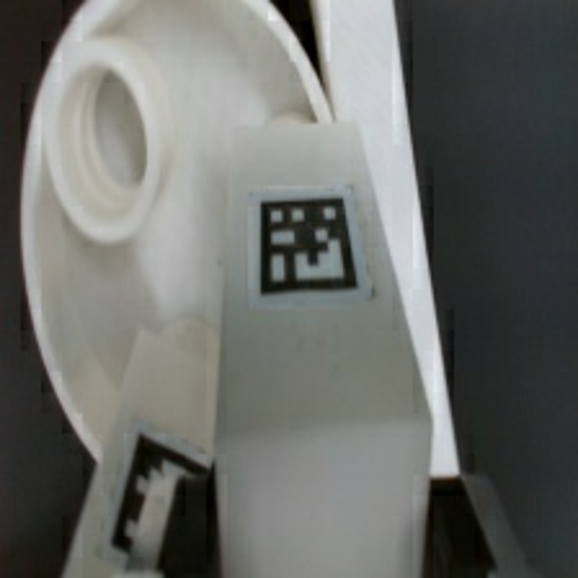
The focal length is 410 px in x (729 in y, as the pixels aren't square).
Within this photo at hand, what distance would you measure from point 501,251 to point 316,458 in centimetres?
12.6

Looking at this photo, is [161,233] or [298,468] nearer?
[298,468]

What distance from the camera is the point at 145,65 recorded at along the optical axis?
0.12m

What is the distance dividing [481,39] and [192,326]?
0.12 meters

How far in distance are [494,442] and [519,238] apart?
51 mm

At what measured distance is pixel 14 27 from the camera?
0.14 metres

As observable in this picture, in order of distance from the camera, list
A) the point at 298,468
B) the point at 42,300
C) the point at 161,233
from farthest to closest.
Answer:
1. the point at 161,233
2. the point at 42,300
3. the point at 298,468

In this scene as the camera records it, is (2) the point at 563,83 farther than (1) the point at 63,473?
No

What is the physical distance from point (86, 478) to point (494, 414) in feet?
0.57

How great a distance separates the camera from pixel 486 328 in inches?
6.60

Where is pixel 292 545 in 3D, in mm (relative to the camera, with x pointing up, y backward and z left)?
(-25, -70, 0)

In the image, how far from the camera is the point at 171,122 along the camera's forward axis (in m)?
0.14

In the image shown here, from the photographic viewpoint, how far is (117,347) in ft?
0.50

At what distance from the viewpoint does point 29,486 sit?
0.572 ft

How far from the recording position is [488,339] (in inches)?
6.63

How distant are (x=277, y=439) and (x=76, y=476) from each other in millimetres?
145

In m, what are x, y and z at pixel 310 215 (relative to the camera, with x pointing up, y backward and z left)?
(0.009, -0.091, -0.004)

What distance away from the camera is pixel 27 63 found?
0.473 feet

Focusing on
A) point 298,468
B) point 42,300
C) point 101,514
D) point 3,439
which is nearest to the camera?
point 298,468

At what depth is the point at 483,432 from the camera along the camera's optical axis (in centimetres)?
17.6

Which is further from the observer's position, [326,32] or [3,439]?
[3,439]

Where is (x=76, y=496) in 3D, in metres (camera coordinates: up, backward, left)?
(-0.051, -0.176, 0.093)

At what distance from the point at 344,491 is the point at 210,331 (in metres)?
0.09
